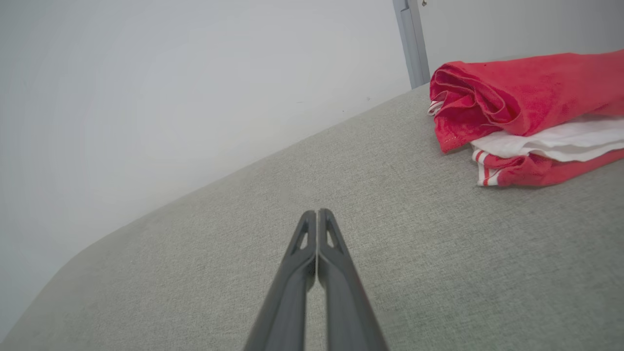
Q1. Work out how far the point at 99,316 is from the camera's viewpoint. Report lengths in cm.
A1. 30.0 cm

Q2. How far into the scene is the point at 84,270, counting from the camera, in cm?
A2. 45.2 cm

Q3. Is the point at 535,200 or the point at 121,120 the nearer one?
A3. the point at 535,200

Q4. What's the distance from my viewpoint to the point at 432,222, in cm?
A4. 19.3 cm

Q5. Tell me the distance from the viewpoint to the point at 376,264. Report lengths in cm.
A5. 18.9 cm

Q6. Based on this photo, what's the distance between the point at 432,222 and the point at 40,175, in cm?
A6. 85.8 cm

Q7. What's the as-the-crow-flies distance from the point at 121,120 to the point at 376,264, in cm?
A7. 64.8 cm

Q8. Not the pixel distance, the real one: how far is the point at 99,316 from the point at 84,270, in cm?
A8. 22.7 cm

